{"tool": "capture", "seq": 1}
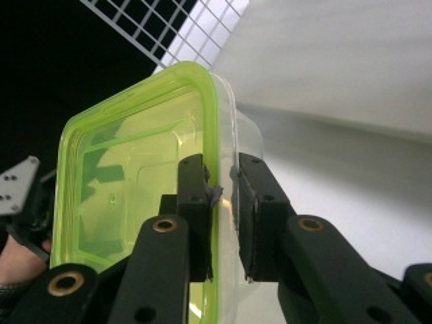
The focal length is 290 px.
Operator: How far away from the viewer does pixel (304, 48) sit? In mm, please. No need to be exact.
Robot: 272 millimetres
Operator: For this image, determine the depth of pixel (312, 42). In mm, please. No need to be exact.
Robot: 267 millimetres
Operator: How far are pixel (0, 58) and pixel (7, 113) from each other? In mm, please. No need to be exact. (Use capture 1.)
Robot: 183 millimetres
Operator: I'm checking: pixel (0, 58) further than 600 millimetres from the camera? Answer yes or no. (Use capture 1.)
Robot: Yes
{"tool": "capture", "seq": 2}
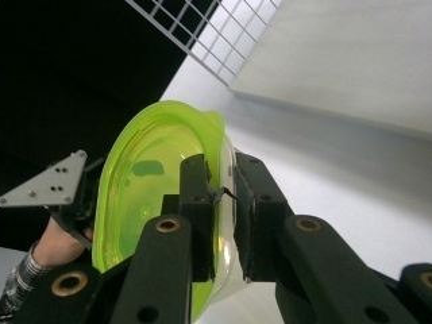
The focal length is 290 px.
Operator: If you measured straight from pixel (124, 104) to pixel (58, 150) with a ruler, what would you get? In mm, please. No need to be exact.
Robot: 317 millimetres
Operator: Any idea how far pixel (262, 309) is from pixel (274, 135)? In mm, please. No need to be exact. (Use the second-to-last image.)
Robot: 143 millimetres
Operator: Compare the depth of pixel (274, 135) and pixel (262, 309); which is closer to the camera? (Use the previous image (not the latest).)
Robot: Pixel (262, 309)
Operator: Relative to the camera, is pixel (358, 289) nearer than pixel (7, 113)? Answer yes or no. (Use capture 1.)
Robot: Yes
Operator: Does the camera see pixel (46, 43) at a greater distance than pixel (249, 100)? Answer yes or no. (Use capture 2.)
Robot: Yes
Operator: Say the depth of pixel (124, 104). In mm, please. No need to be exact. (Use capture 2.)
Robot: 1188 millimetres
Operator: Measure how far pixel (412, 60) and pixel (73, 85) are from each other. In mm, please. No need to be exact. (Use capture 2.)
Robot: 1097 millimetres
